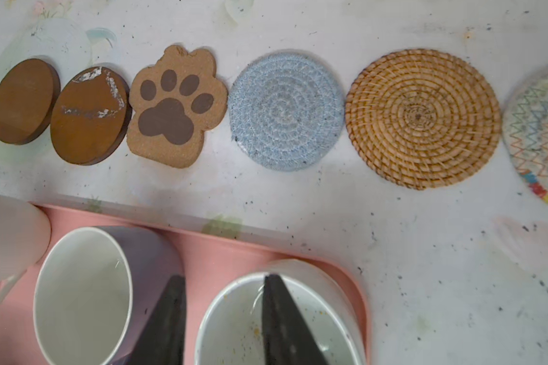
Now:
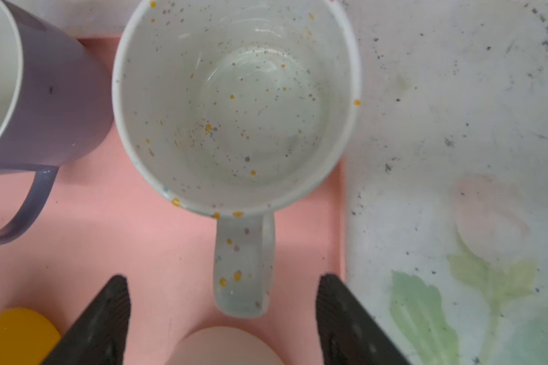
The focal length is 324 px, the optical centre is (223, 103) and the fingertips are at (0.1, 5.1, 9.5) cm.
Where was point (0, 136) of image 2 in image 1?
[117, 349]
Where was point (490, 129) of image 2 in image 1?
out of view
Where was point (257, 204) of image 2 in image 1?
out of view
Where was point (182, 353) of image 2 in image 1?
out of view
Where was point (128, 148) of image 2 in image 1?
out of view
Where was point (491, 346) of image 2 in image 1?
out of view
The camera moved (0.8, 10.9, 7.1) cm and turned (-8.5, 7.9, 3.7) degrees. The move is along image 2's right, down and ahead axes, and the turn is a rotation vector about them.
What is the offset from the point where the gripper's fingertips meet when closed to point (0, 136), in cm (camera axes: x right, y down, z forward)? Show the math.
In image 1: (117, 349)
Lens distortion: small, but non-square pixels can throw off triangulation
Depth by eye ~ 14.2 cm
Right of the camera = (x - centre x) * depth / focal length = (0 - 223) * 14.2 / 324 = -9.8 cm
Down from the camera = (y - centre y) * depth / focal length = (136 - 103) * 14.2 / 324 = 1.4 cm
Offset = (right, down, depth) - fingertips = (-9.8, 1.4, 14.2) - (0.1, 5.1, 9.5) = (-9.9, -3.7, 4.7) cm
Would closing now pinch that exact spot? no
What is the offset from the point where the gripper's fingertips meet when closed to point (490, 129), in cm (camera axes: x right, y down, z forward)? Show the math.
In image 1: out of view, so can't triangulate
Depth by eye ~ 17.5 cm
Right of the camera = (x - centre x) * depth / focal length = (490 - 223) * 17.5 / 324 = 14.4 cm
Down from the camera = (y - centre y) * depth / focal length = (129 - 103) * 17.5 / 324 = 1.4 cm
Offset = (right, down, depth) - fingertips = (14.4, 1.4, 17.5) - (0.1, 5.1, 9.5) = (14.3, -3.7, 8.0) cm
Would closing now pinch that exact spot? no
